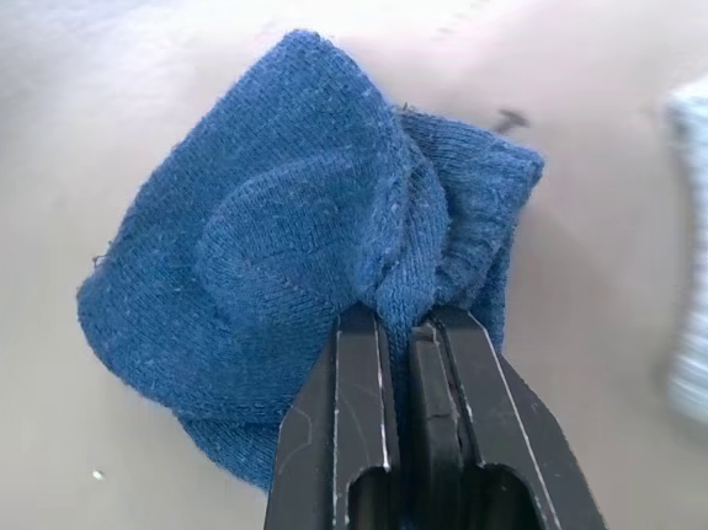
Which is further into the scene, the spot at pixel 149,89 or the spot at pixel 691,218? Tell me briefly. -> Looks like the spot at pixel 149,89.
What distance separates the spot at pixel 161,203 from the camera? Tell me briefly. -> Looks like 11.4 centimetres.
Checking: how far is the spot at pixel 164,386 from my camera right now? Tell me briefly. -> Roughly 10.2 centimetres from the viewpoint.
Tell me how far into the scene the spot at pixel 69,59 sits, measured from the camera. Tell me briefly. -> It's 17.0 centimetres away.
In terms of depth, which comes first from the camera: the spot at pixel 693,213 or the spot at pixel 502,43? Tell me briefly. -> The closer one is the spot at pixel 693,213.
